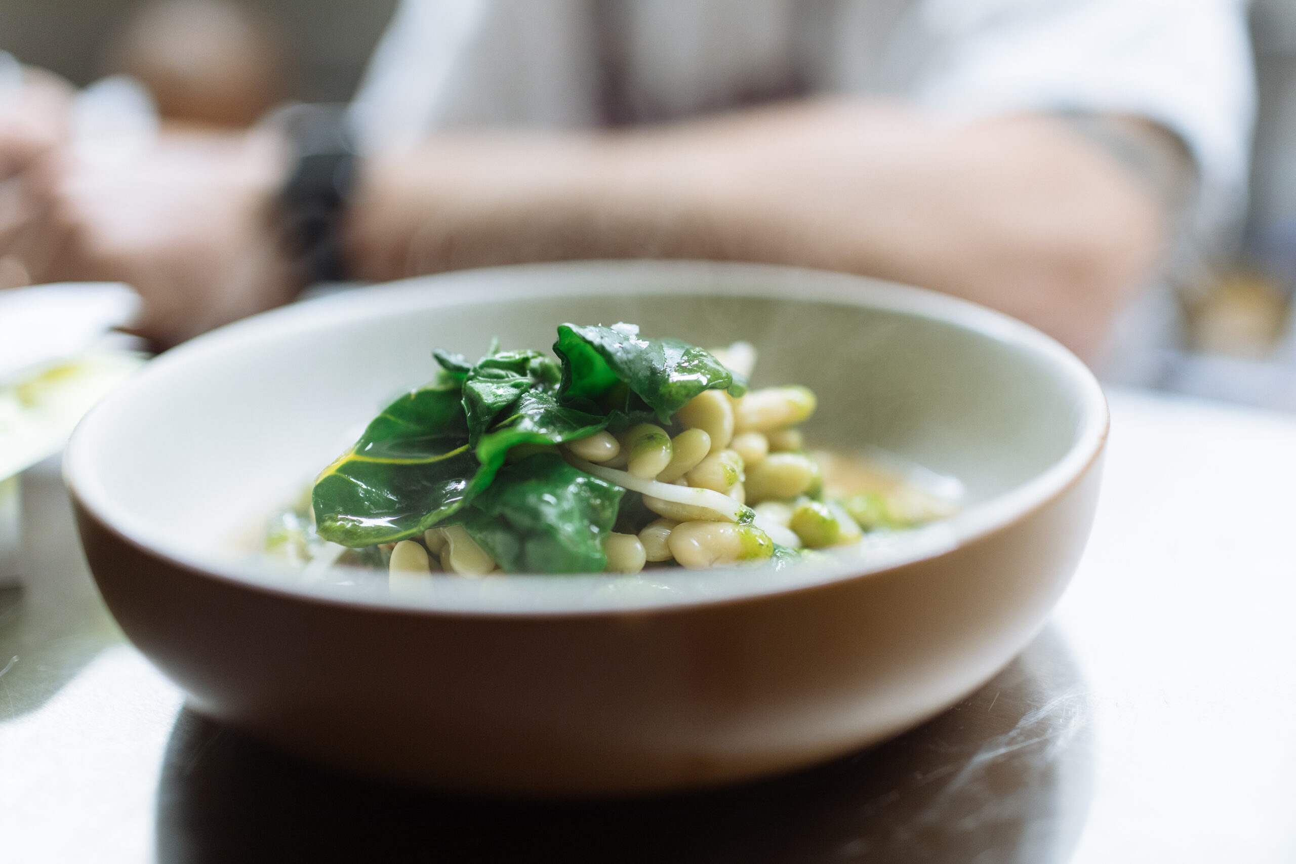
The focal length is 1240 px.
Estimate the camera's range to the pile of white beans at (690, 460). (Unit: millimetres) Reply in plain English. Relative to the camera, the pile of white beans at (690, 460) sits at a depth of 221 mm.
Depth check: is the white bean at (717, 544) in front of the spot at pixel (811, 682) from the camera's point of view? no
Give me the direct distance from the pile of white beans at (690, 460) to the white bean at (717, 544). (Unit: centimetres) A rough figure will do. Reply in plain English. Between the pile of white beans at (690, 460) and the white bean at (717, 544), the distance is 2 cm.
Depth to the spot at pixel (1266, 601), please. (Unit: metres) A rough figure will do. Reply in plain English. Measured from the camera, the spot at pixel (1266, 601) is 0.25 m away.
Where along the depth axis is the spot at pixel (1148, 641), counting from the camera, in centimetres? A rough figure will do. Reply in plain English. Relative to the camera, the spot at pixel (1148, 641) sits at a depth of 24 cm.
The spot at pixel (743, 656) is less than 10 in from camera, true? yes
